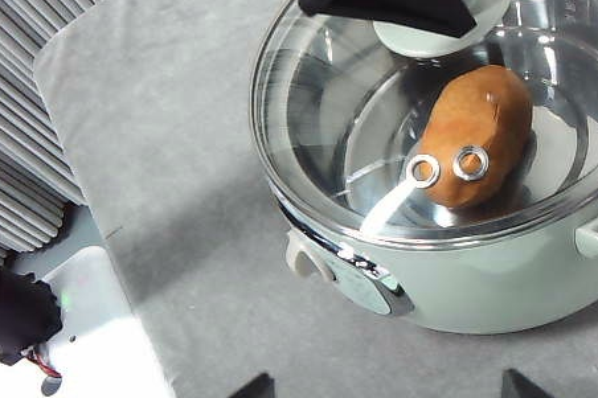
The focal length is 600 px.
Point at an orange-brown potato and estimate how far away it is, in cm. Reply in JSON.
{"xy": [484, 107], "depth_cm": 33.9}
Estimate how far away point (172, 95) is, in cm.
59.0
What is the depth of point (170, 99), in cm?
58.9
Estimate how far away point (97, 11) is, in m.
0.699
